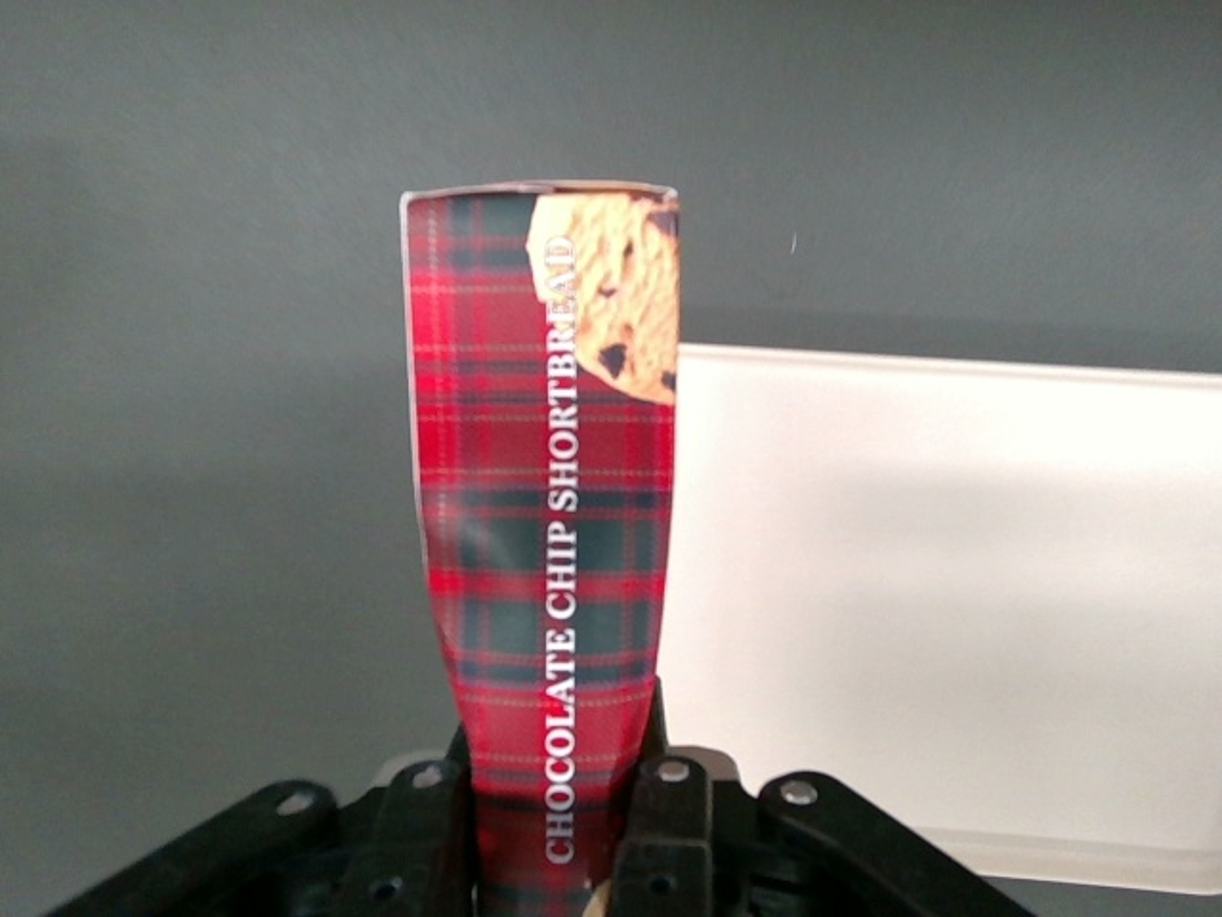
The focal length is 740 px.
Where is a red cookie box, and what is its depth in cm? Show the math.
Location: (547, 497)
Edge pixels: (426, 550), (667, 550)
Size in the image = 667 − 426 = 241 px
Actual size ≈ 3.4 cm
Depth = focal length × actual size ÷ size in the image = 740 × 3.4 ÷ 241 = 10.4 cm
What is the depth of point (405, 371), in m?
0.37
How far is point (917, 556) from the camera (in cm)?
37.6
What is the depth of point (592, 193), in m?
0.09
